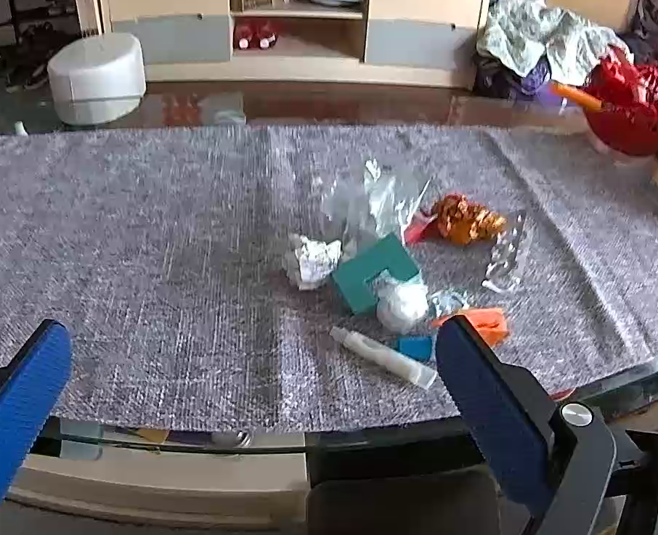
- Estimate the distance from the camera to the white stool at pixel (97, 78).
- 1083 mm
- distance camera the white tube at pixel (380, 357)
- 327 mm
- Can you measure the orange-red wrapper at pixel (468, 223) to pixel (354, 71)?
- 1384 mm
